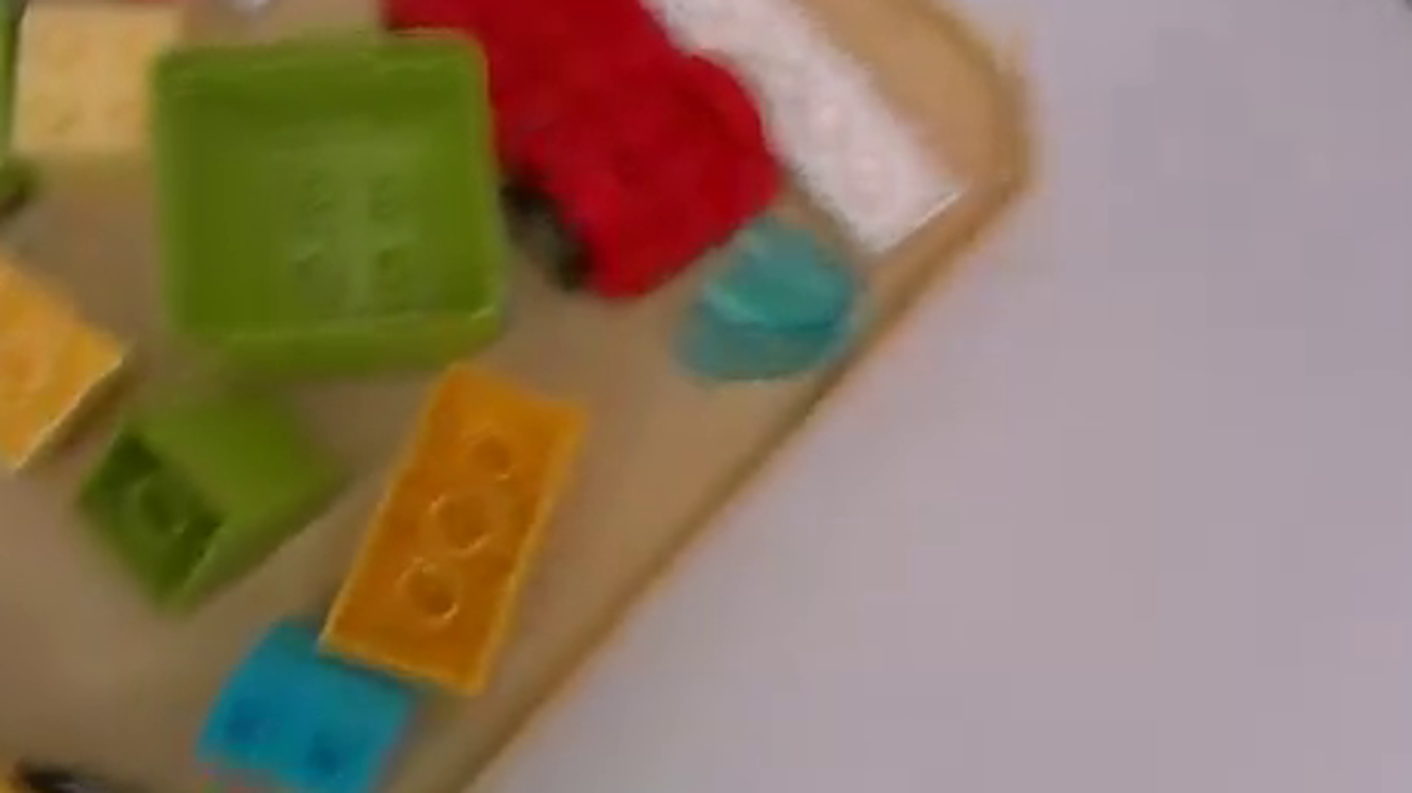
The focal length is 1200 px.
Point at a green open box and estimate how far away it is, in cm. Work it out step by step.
Position in the image: (332, 200)
Opposite edges: (315, 36), (344, 375)
Size in pixels = sqrt((344 - 315)**2 + (375 - 36)**2) = 340 px
Actual size ~ 7.0 cm
Depth = focal length * actual size / size in pixels = 1200 * 7.0 / 340 = 24.7 cm
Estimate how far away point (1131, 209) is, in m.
0.33
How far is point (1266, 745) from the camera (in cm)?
29.9
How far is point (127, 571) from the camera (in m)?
0.24
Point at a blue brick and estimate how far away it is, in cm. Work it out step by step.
Position in the image: (310, 714)
Opposite edges: (230, 672), (385, 771)
Size in pixels = sqrt((385 - 230)**2 + (771 - 672)**2) = 184 px
Actual size ~ 3.5 cm
Depth = focal length * actual size / size in pixels = 1200 * 3.5 / 184 = 22.8 cm
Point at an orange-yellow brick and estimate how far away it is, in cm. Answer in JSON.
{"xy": [451, 531], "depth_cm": 24.8}
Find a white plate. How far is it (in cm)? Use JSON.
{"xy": [804, 84], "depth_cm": 30.2}
